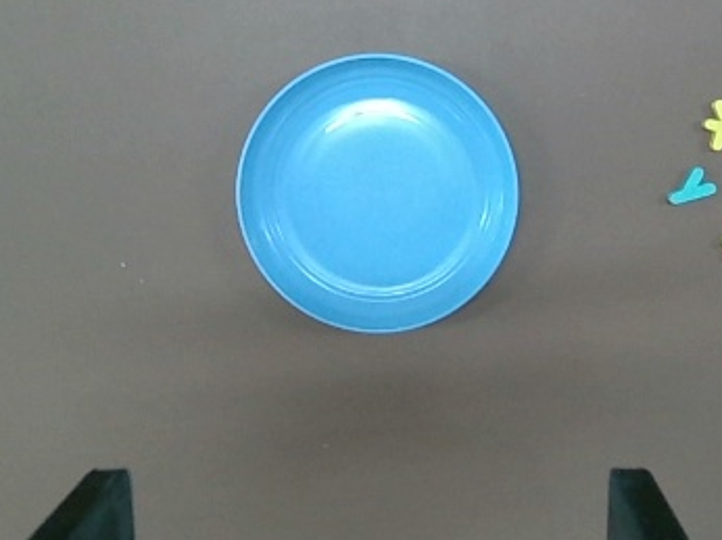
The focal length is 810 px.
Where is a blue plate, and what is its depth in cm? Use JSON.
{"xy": [378, 182], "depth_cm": 58.5}
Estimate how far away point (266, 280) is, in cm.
59.7
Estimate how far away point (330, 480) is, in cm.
61.0
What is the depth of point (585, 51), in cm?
58.4
